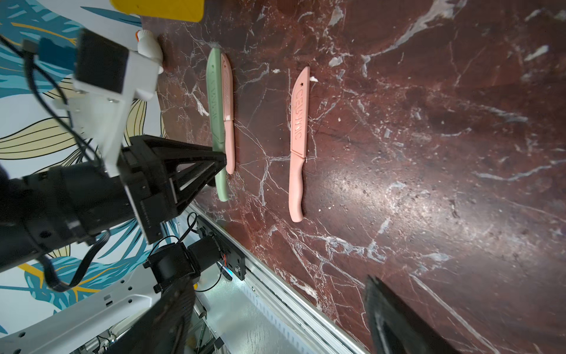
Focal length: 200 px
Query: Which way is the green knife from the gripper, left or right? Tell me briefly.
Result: Hmm, left.
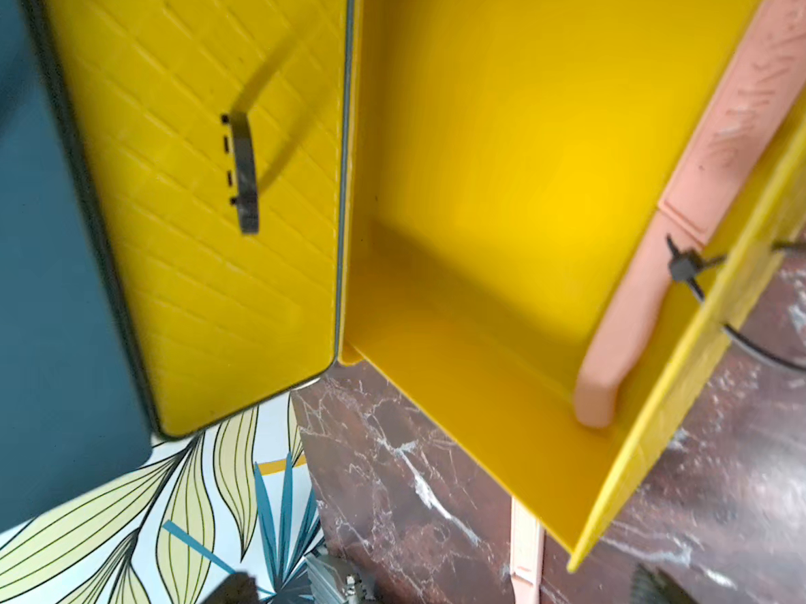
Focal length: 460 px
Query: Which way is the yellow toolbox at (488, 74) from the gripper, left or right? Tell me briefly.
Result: Hmm, right.
